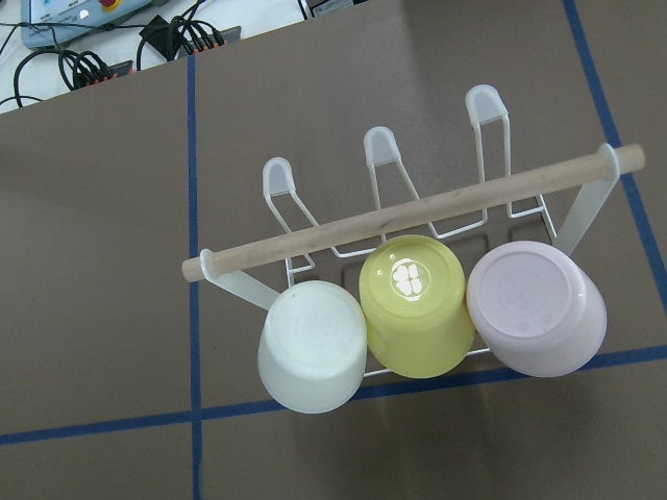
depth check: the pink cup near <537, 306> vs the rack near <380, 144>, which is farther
rack
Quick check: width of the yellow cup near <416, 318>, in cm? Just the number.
5.4
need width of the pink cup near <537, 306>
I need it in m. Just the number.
0.082
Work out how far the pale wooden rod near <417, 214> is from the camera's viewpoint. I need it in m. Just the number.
0.252
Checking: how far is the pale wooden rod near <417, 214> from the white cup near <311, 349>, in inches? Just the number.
3.6
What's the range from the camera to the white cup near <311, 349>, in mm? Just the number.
260
